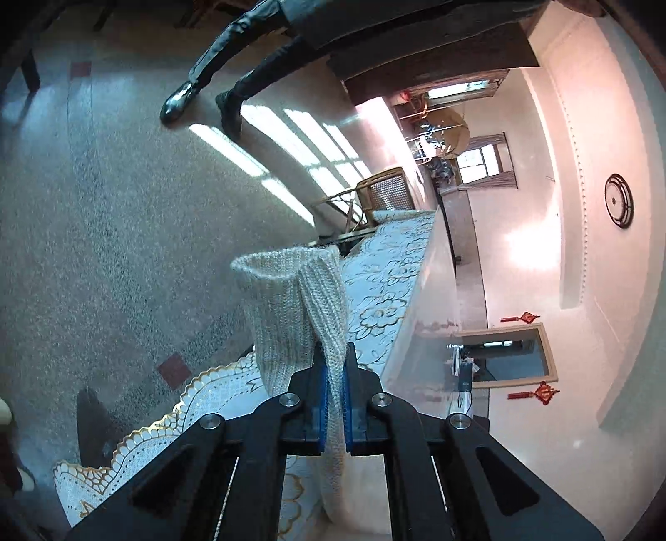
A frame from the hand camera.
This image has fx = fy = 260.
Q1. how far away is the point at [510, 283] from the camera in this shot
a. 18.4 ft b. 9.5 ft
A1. a

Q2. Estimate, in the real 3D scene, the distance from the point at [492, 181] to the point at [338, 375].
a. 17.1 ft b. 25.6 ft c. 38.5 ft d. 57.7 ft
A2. b

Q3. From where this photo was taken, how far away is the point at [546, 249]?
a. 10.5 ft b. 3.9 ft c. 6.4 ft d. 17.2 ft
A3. d

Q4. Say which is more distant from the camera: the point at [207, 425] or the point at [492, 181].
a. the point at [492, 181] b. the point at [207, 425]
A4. a

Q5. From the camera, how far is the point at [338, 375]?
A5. 0.4 ft.

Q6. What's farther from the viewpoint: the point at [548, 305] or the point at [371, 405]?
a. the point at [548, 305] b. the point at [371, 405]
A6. a

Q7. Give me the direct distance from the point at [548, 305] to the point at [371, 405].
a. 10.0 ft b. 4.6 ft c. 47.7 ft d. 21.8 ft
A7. d

